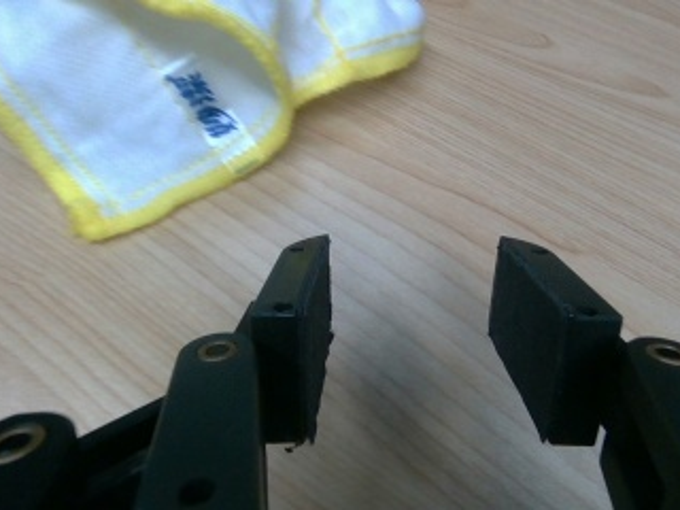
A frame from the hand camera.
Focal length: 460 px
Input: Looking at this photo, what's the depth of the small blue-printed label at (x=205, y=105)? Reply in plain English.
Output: Depth: 144 millimeters.
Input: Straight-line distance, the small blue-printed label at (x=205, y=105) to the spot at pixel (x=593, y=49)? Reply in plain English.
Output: About 163 millimeters.
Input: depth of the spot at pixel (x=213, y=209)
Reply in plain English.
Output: It's roughly 144 millimeters from the lens.
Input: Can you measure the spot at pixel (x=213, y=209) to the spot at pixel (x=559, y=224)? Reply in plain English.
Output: roughly 110 millimeters
